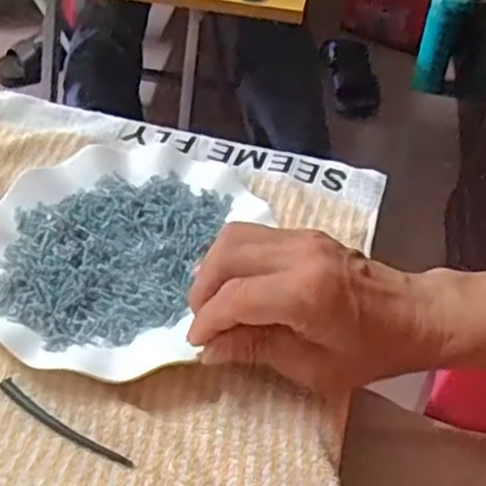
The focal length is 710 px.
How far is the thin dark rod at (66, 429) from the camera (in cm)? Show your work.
Edge pixels: (0, 381), (131, 470)
Actual span ≈ 8.2 cm
Span in the image = √((131 − 0)² + (470 − 381)²) = 158 px
Distance from the camera = focal length × actual span ÷ span in the image = 710 × 8.2 ÷ 158 = 36.8 cm
